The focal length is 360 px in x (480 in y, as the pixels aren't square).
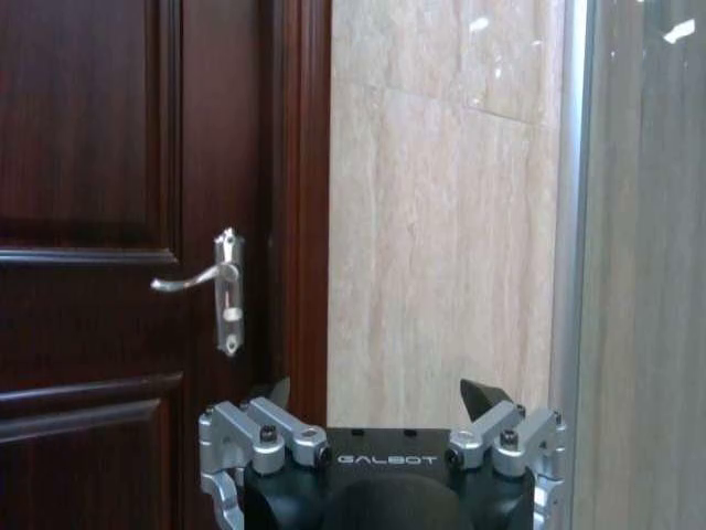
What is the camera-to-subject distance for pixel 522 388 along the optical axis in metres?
0.707

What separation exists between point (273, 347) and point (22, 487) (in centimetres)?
35.7

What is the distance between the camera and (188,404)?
0.558 metres

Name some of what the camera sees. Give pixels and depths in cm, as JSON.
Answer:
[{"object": "silver lever handle", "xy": [204, 279], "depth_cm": 55.0}]

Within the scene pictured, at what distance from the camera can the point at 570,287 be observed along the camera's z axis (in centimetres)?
71.1

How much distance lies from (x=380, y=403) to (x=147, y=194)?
1.399ft

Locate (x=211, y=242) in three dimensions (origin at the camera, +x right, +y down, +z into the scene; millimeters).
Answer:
(-229, -31, 562)

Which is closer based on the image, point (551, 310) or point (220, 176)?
point (220, 176)

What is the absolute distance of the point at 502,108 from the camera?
0.658m

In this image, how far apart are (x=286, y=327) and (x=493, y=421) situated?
40.0cm

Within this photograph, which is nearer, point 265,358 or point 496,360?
point 265,358

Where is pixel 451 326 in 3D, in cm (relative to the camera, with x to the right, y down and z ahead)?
(16.6, 7.6, 62.9)

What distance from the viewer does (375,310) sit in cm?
56.7

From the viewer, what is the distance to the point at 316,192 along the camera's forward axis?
50.3 centimetres

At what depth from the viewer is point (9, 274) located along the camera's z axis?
18.39 inches

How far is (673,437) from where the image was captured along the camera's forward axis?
0.629m

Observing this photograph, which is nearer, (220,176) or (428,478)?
(428,478)

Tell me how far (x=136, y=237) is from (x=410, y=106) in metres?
0.445
